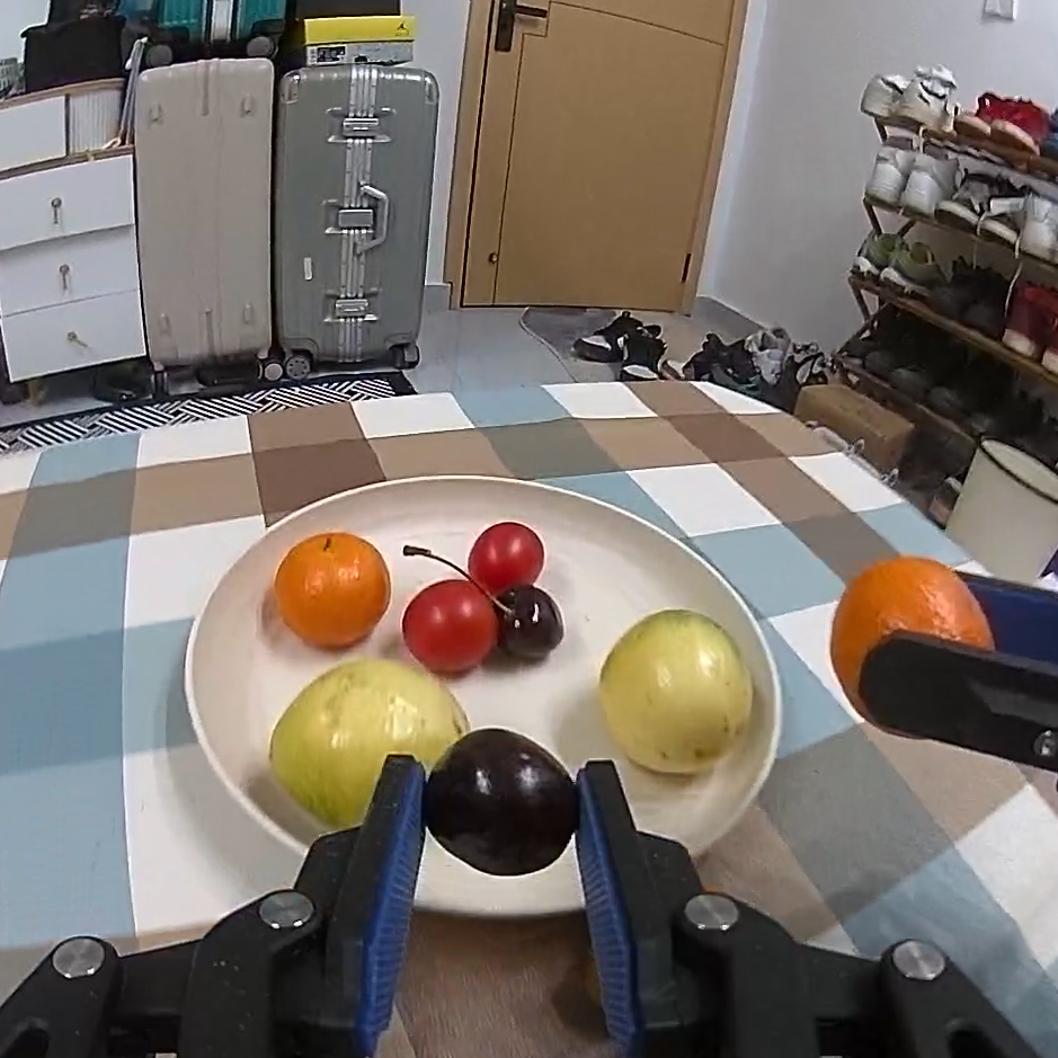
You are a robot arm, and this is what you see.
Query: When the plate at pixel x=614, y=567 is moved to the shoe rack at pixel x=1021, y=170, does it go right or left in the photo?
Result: Right.
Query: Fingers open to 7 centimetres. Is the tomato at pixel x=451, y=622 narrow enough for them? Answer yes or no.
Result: Yes.
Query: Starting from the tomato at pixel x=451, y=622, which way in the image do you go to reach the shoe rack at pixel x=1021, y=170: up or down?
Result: Up.
